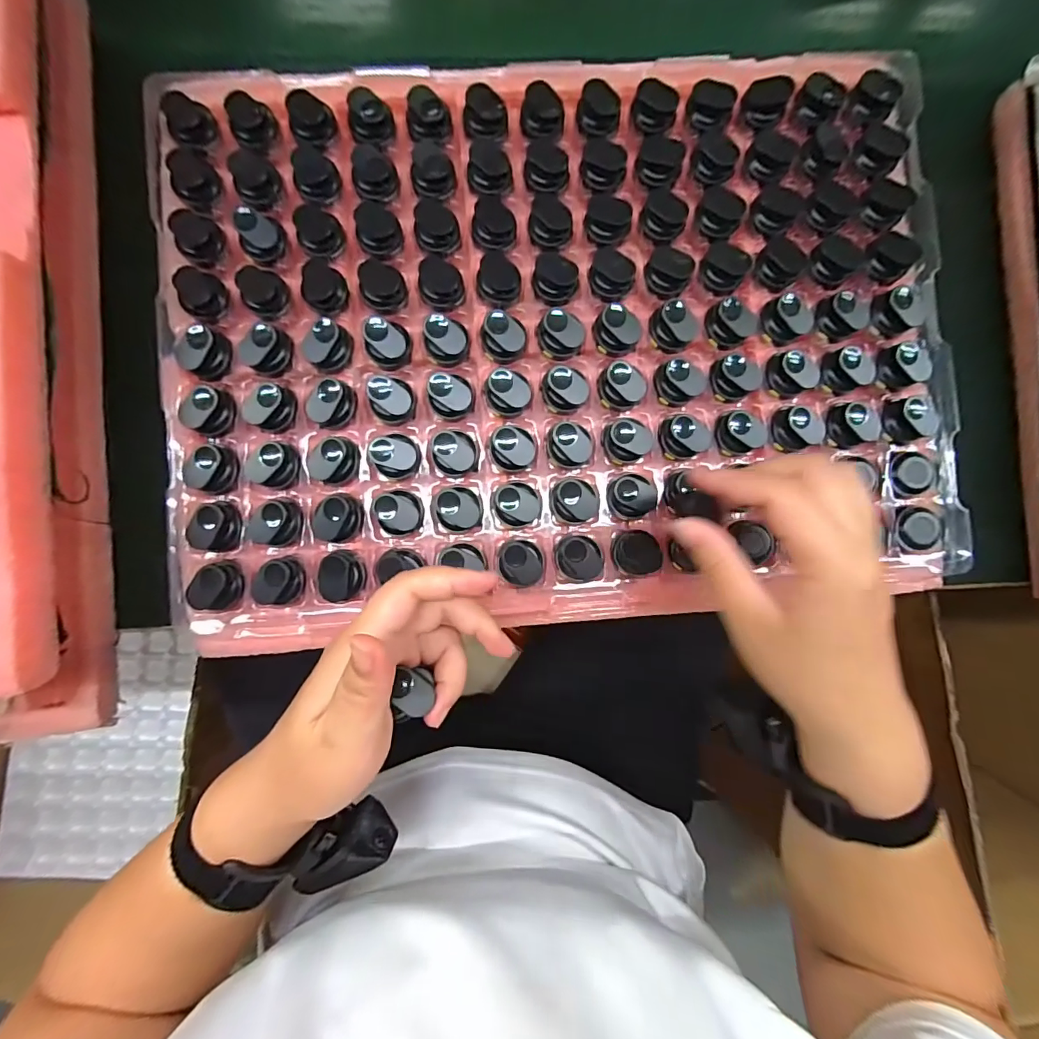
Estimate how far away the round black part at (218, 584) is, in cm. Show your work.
Edge pixels: (187, 587), (244, 587)
Actual span ≈ 3.4 cm
Apparent span = 244 - 187 = 57 px
Focal length ≈ 460 px
Depth = focal length · actual span / apparent span = 460 · 3.4 / 57 = 27.4 cm
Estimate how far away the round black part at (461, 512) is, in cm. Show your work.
Edge pixels: (434, 509), (482, 509)
Actual span ≈ 3.0 cm
Apparent span = 482 - 434 = 48 px
Depth = focal length · actual span / apparent span = 460 · 3.0 / 48 = 28.8 cm
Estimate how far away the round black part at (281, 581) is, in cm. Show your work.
Edge pixels: (252, 581), (305, 581)
Actual span ≈ 3.2 cm
Apparent span = 305 - 252 = 53 px
Depth = focal length · actual span / apparent span = 460 · 3.2 / 53 = 27.8 cm
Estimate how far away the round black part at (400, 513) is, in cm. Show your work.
Edge pixels: (371, 513), (423, 513)
Actual span ≈ 3.2 cm
Apparent span = 423 - 371 = 52 px
Depth = focal length · actual span / apparent span = 460 · 3.2 / 52 = 28.3 cm
